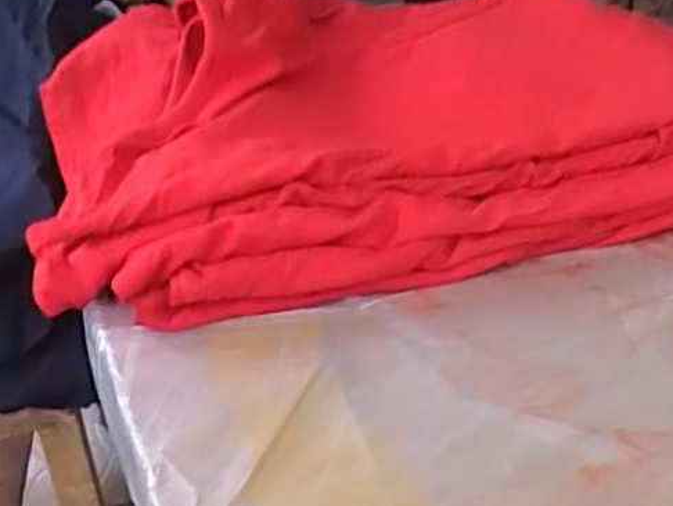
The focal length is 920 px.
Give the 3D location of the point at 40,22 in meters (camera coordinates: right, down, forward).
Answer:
(-0.234, -0.182, 0.743)

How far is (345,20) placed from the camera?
0.735 metres

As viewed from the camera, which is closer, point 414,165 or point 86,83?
point 414,165

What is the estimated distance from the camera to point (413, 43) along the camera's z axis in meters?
0.733

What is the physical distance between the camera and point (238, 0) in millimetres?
674

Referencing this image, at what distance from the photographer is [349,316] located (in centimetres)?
52.2

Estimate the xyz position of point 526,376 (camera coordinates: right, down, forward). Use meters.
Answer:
(0.097, 0.063, 0.464)

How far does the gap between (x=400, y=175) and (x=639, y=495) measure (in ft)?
0.801

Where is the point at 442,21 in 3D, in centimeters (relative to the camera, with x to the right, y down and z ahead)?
(8.7, -19.0, 75.6)

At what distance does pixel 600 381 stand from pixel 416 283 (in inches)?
5.23

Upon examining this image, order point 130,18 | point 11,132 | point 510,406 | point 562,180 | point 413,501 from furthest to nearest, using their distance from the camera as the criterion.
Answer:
point 130,18
point 11,132
point 562,180
point 510,406
point 413,501

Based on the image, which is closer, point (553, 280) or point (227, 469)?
point (227, 469)

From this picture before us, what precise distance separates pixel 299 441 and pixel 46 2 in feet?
1.662

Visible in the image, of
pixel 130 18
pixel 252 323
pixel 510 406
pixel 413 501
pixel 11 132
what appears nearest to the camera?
pixel 413 501

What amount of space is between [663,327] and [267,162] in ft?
0.792

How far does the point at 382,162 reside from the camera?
55.5 cm

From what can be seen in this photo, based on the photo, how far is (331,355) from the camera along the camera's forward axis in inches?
19.25

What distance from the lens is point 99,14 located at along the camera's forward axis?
31.73 inches

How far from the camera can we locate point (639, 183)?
0.573 meters

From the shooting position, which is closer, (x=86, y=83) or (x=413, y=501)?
(x=413, y=501)

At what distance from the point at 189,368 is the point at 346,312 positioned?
0.312ft

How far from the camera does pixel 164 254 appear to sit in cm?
51.4

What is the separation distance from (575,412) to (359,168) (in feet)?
0.655
